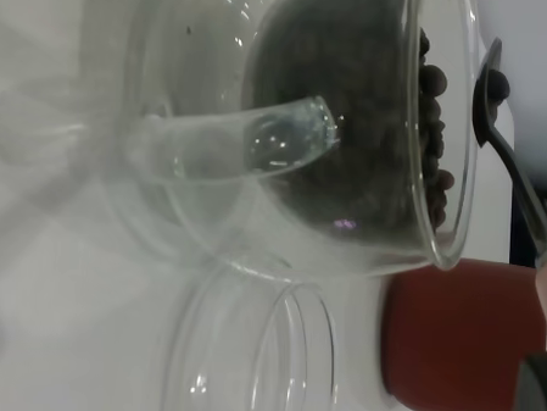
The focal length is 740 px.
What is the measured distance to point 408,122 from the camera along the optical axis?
0.169 metres

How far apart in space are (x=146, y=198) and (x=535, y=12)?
23.14 inches

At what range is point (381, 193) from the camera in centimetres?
17.8

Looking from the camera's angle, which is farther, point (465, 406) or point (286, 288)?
point (465, 406)

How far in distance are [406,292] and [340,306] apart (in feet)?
0.228

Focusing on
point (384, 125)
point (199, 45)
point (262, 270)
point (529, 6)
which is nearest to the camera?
point (384, 125)

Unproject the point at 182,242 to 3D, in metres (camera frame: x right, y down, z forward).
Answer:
(-0.028, 0.011, 0.231)

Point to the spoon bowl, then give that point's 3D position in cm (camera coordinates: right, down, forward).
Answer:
[487, 89], at (6.0, -3.3, 21.0)

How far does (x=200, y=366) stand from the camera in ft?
0.794

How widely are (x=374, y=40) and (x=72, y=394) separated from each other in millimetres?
113

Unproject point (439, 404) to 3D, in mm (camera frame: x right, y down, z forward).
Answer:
(90, 109, 400)

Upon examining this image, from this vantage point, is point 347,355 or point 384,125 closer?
point 384,125

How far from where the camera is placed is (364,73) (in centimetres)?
17.2

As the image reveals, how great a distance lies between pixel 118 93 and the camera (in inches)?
8.00

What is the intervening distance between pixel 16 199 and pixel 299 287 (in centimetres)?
16.2

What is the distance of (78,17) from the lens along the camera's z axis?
0.189 metres

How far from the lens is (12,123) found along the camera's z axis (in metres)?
0.170

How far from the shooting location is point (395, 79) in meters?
0.169
